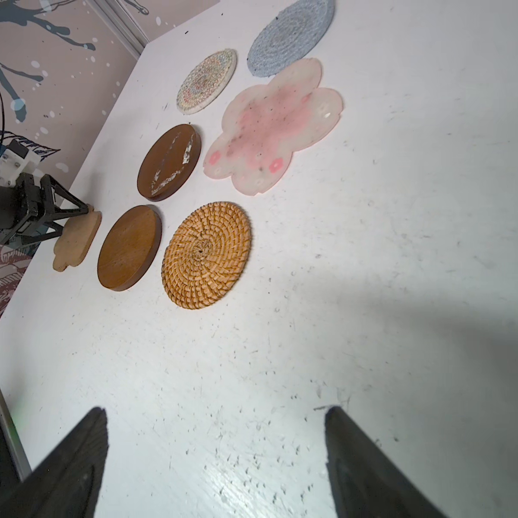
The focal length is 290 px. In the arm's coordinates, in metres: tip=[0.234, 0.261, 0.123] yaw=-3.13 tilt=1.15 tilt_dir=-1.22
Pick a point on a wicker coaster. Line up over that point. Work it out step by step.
Wicker coaster: at (206, 252)
Spot straight below the gripper: (327, 434)
Gap right in the picture ≈ -0.083 m
Gap up in the picture ≈ 0.146 m
Picture right, in the arm's axes = (cos(yaw), sin(yaw)) = (cos(-3.13), sin(-3.13)) = (-1.000, -0.012)
Picture up, in the arm's axes = (-sin(yaw), cos(yaw)) = (0.012, -1.000)
Move = gap right * picture right + gap up * picture up = -0.083 * (-1.000, -0.012) + 0.146 * (0.012, -1.000) = (0.085, -0.145) m
Goal = tip + move = (0.234, 0.261) + (0.085, -0.145) = (0.319, 0.116) m
Distance to move = sqrt(0.085^2 + (-0.145)^2) = 0.168 m
Lined up to begin with (within 0.02 m)? 0.168 >= 0.02, so no
